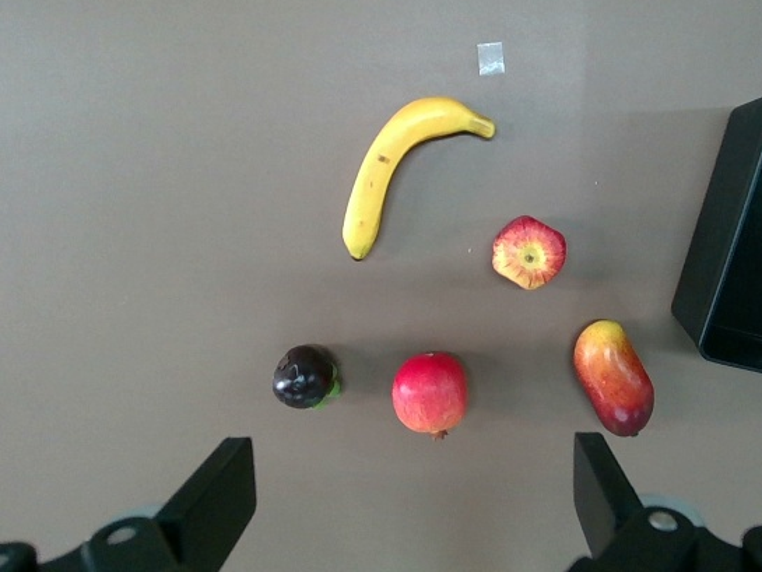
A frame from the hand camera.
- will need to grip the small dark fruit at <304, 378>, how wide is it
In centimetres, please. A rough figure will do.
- about 7 cm
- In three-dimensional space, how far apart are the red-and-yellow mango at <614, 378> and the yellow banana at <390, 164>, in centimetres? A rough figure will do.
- about 30 cm
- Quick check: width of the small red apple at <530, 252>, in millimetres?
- about 65 mm
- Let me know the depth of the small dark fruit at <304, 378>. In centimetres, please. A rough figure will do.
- about 53 cm
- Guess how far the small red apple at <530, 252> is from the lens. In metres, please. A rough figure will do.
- about 0.49 m
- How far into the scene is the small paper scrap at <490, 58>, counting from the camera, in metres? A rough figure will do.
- about 0.53 m
